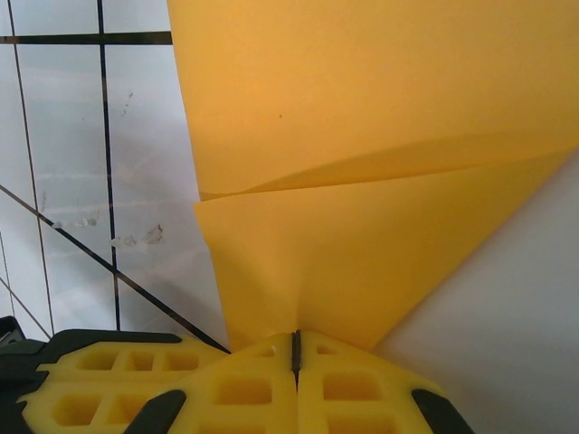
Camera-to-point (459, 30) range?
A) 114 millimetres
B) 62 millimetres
B

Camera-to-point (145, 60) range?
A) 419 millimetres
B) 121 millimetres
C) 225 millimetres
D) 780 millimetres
B

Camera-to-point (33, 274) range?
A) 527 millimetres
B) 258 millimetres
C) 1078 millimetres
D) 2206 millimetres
B

